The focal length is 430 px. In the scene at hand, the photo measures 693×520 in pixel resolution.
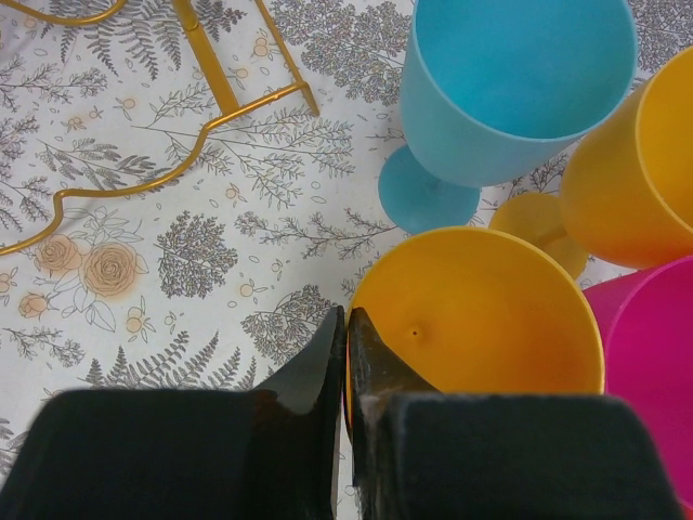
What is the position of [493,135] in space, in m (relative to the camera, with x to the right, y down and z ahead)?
(0.050, -0.045, 0.148)

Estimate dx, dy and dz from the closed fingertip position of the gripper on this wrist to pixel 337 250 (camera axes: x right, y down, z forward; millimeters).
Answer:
(-9, -29, 156)

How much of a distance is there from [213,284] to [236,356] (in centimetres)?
5.3

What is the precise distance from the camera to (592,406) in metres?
0.03

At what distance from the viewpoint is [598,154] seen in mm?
172

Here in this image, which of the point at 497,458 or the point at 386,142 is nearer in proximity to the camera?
the point at 497,458

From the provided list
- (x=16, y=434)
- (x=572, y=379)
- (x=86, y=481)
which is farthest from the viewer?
(x=16, y=434)

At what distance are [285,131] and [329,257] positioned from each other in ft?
0.34

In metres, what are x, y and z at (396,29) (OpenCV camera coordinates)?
(0.037, -0.188, 0.336)

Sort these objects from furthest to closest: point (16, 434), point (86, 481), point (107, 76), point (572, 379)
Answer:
point (107, 76) → point (16, 434) → point (572, 379) → point (86, 481)

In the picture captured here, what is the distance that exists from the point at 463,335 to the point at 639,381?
94mm

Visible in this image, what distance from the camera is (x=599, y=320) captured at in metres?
0.14

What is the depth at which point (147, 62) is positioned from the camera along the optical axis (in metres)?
0.33

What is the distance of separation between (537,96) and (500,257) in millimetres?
111

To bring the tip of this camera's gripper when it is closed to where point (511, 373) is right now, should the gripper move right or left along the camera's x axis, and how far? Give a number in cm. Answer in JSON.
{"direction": "right", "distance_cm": 6.6}

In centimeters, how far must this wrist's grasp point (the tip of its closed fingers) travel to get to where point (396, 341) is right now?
4.8

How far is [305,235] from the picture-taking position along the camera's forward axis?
30.7 centimetres

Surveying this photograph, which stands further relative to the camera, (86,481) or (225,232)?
(225,232)

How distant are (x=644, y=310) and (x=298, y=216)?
21.6 cm

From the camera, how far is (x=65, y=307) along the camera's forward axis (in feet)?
0.96

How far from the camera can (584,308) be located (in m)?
0.13

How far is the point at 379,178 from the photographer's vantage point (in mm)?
314

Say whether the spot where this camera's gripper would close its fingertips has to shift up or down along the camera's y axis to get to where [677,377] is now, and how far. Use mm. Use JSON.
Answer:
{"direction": "down", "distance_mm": 33}

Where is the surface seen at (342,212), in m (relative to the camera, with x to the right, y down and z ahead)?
(-0.006, -0.038, 0.310)

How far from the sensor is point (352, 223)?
0.31 meters

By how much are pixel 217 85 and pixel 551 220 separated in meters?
0.25

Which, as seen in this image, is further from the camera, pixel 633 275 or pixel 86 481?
pixel 633 275
